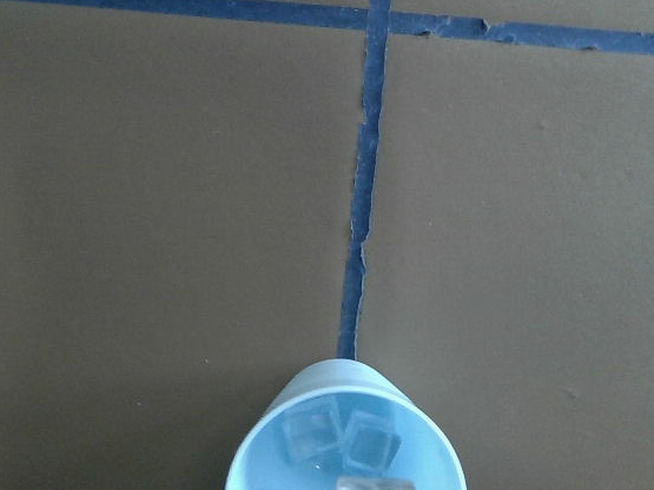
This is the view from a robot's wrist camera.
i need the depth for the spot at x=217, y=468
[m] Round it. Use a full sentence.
The distance from the camera to the spot at x=217, y=468 is 0.25 m.
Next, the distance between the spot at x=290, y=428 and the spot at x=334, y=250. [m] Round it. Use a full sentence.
The 3D distance between the spot at x=290, y=428 and the spot at x=334, y=250 comes to 0.08 m.
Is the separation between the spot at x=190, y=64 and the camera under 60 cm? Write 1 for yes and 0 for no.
1
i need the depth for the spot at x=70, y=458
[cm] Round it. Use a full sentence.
Measured from the camera, the spot at x=70, y=458 is 25 cm away.
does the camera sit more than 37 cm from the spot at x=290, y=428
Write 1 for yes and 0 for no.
0
